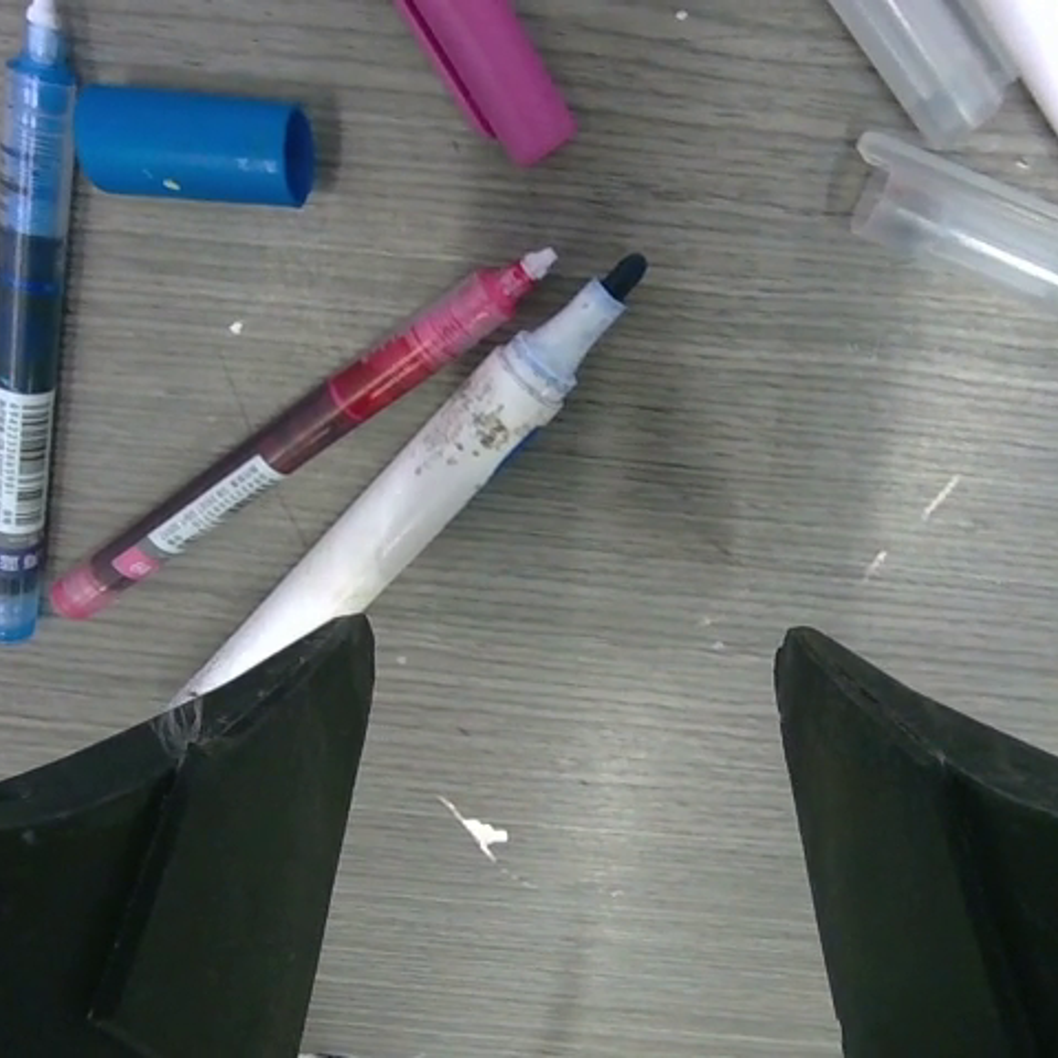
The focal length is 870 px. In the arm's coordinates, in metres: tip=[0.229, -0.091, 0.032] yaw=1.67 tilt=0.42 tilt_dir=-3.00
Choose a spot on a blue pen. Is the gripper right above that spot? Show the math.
Blue pen: pixel (36, 137)
Where the gripper would land: (569, 565)
Gap right in the image ≈ -0.082 m
Gap up in the image ≈ 0.077 m
Image right, in the arm's axes = (cos(yaw), sin(yaw)) = (cos(1.67), sin(1.67)) = (-0.099, 0.995)
Image up, in the arm's axes = (-sin(yaw), cos(yaw)) = (-0.995, -0.099)
Move = gap right × image right + gap up × image up = -0.082 × (-0.099, 0.995) + 0.077 × (-0.995, -0.099) = (-0.068, -0.089) m
Target = tip + move = (0.229, -0.091) + (-0.068, -0.089) = (0.161, -0.180) m
Length of the move = √((-0.068)² + (-0.089)²) = 0.112 m
Lined up (within 0.02 m)? 0.112 ≥ 0.02, so no
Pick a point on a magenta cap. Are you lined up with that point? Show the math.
Magenta cap: pixel (481, 54)
Where the gripper would land: (569, 565)
Gap right in the image ≈ -0.013 m
Gap up in the image ≈ 0.089 m
Image right, in the arm's axes = (cos(yaw), sin(yaw)) = (cos(1.67), sin(1.67)) = (-0.099, 0.995)
Image up, in the arm's axes = (-sin(yaw), cos(yaw)) = (-0.995, -0.099)
Move = gap right × image right + gap up × image up = -0.013 × (-0.099, 0.995) + 0.089 × (-0.995, -0.099) = (-0.087, -0.022) m
Target = tip + move = (0.229, -0.091) + (-0.087, -0.022) = (0.142, -0.113) m
Length of the move = √((-0.087)² + (-0.022)²) = 0.090 m
Lined up (within 0.02 m)? 0.090 ≥ 0.02, so no
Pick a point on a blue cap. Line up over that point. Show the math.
Blue cap: pixel (148, 142)
Where the gripper would land: (569, 565)
Gap right in the image ≈ -0.062 m
Gap up in the image ≈ 0.077 m
Image right, in the arm's axes = (cos(yaw), sin(yaw)) = (cos(1.67), sin(1.67)) = (-0.099, 0.995)
Image up, in the arm's axes = (-sin(yaw), cos(yaw)) = (-0.995, -0.099)
Move = gap right × image right + gap up × image up = -0.062 × (-0.099, 0.995) + 0.077 × (-0.995, -0.099) = (-0.070, -0.069) m
Target = tip + move = (0.229, -0.091) + (-0.070, -0.069) = (0.159, -0.160) m
Length of the move = √((-0.070)² + (-0.069)²) = 0.098 m
Lined up to begin with (within 0.02 m)? 0.098 ≥ 0.02, so no
